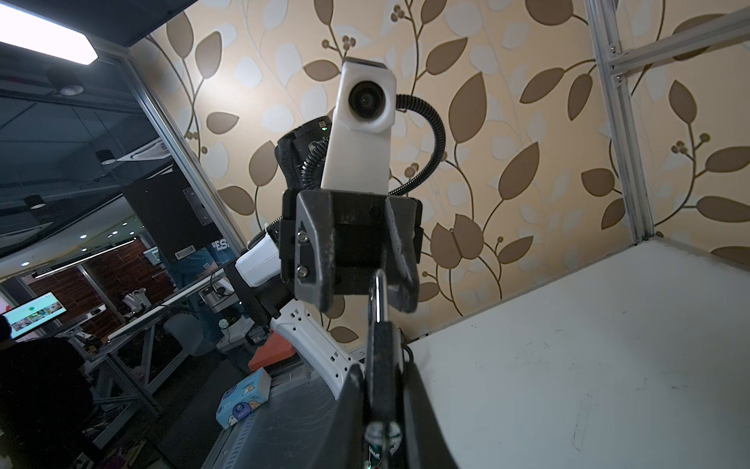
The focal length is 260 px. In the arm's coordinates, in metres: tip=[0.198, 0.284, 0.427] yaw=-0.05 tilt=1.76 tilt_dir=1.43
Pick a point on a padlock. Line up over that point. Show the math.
Padlock: at (381, 341)
Where the gripper would land: (381, 378)
Offset right in the picture ≈ 0.005 m
Offset up in the picture ≈ 0.001 m
Picture right, in the arm's axes = (cos(yaw), sin(yaw)) = (cos(-0.05), sin(-0.05)) = (0.999, -0.050)
Picture up, in the arm's axes = (-sin(yaw), cos(yaw)) = (0.050, 0.999)
Move = offset right × picture right + offset up × picture up = 0.005 × (0.999, -0.050) + 0.001 × (0.050, 0.999) = (0.005, 0.001) m
New position = tip + move = (0.198, 0.284) + (0.005, 0.001) = (0.203, 0.285) m
Distance to move = √(0.005² + 0.001²) = 0.005 m
Already lined up (within 0.02 m)? 0.005 < 0.02, so yes
